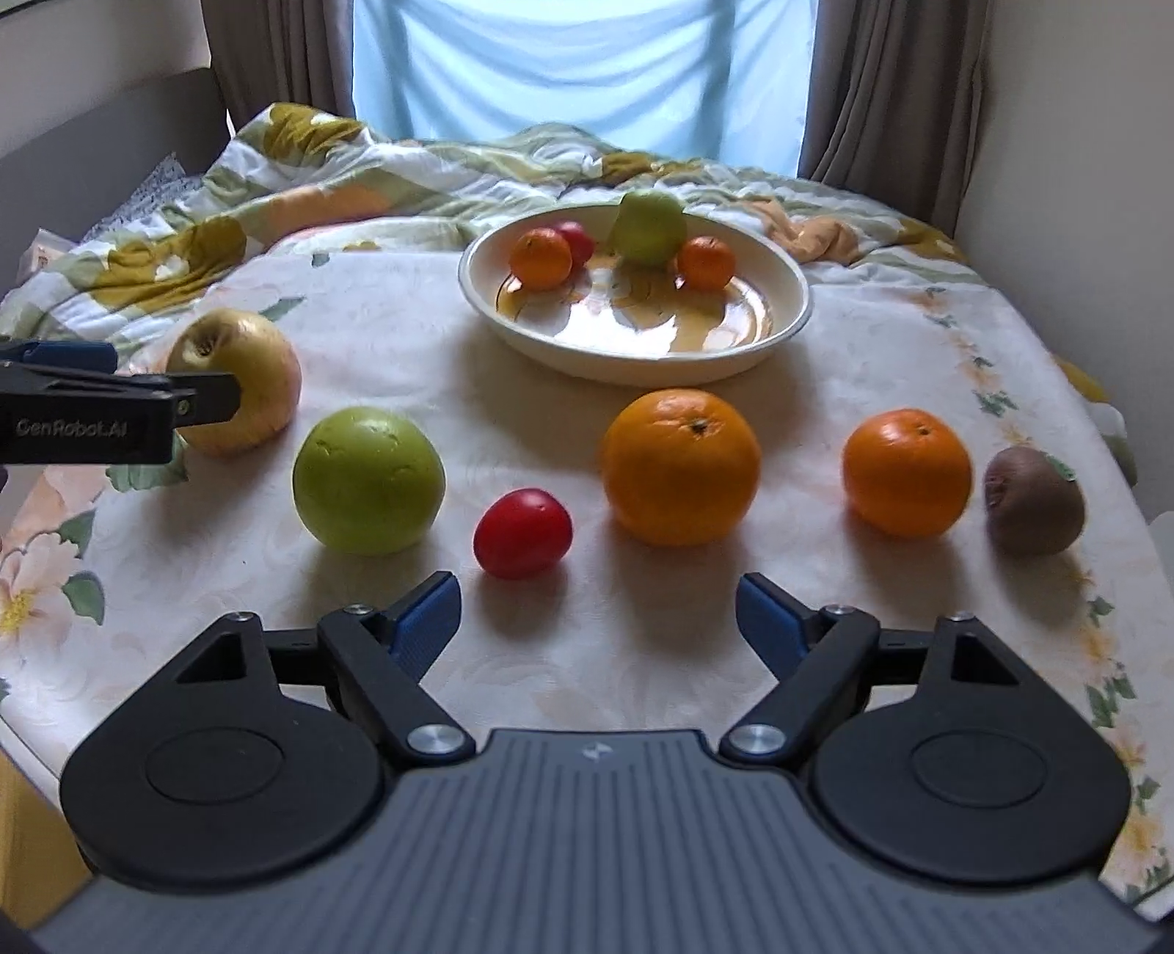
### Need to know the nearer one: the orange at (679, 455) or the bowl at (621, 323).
The orange sits closer.

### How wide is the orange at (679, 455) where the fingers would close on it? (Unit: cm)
Around 5.4 cm across.

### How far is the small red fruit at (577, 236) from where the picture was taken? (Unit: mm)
That's 320 mm.

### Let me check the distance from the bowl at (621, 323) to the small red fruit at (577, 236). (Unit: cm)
That's roughly 7.4 cm.

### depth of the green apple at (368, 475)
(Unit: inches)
I'd say 6.4 in.

